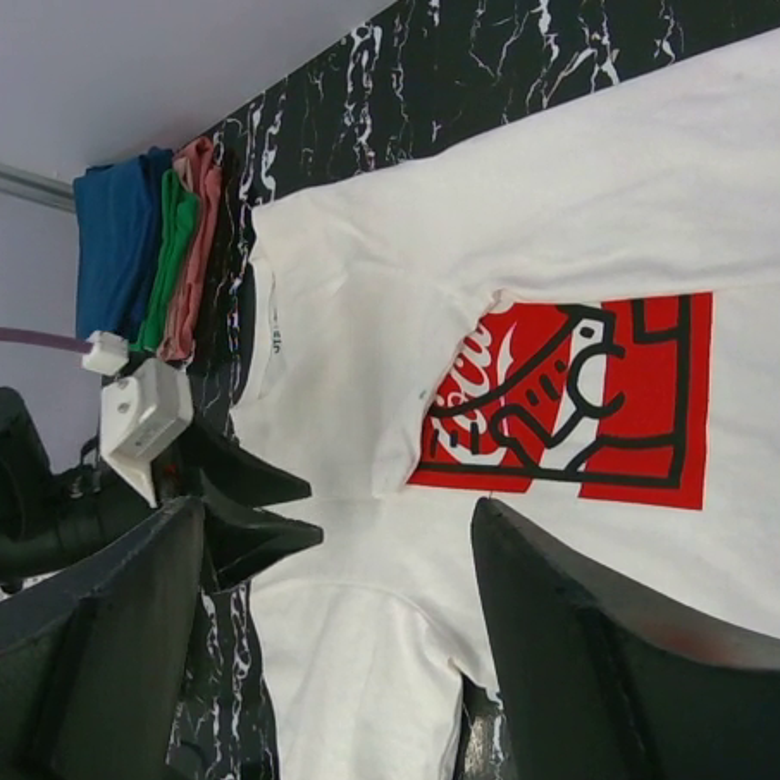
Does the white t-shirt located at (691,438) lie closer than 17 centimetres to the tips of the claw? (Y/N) N
